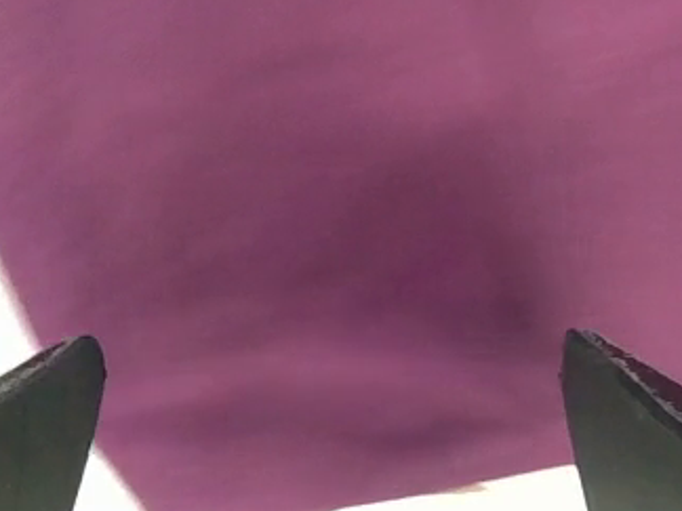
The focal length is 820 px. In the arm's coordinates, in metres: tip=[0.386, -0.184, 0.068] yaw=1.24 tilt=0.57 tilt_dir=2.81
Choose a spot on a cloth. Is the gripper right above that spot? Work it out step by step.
Cloth: pixel (360, 45)
Going straight down, the gripper lands at: (339, 261)
Gap right in the image ≈ 0.005 m
Gap up in the image ≈ 0.049 m
Image right, in the arm's axes = (cos(yaw), sin(yaw)) = (cos(1.24), sin(1.24)) = (0.325, 0.946)
Image up, in the arm's axes = (-sin(yaw), cos(yaw)) = (-0.946, 0.325)
Move = gap right * image right + gap up * image up = 0.005 * (0.325, 0.946) + 0.049 * (-0.946, 0.325) = (-0.045, 0.021) m
New position = tip + move = (0.386, -0.184) + (-0.045, 0.021) = (0.341, -0.163) m
Length of the move = sqrt((-0.045)^2 + 0.021^2) = 0.050 m
Lined up (within 0.02 m)? 0.050 >= 0.02, so no
